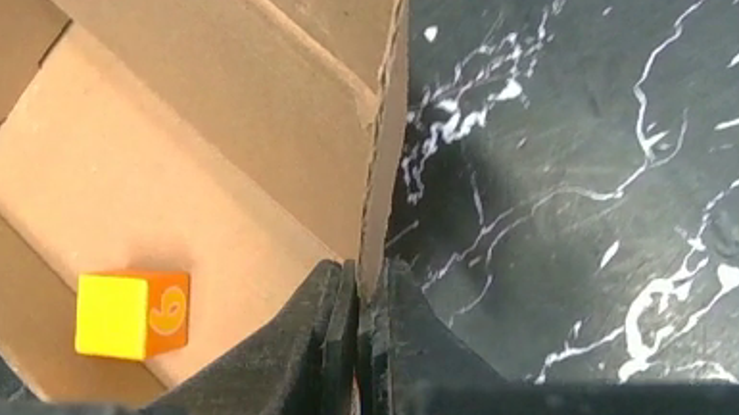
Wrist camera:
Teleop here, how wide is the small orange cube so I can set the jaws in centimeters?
3.7 centimeters.
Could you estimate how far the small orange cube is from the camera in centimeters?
26.2 centimeters.
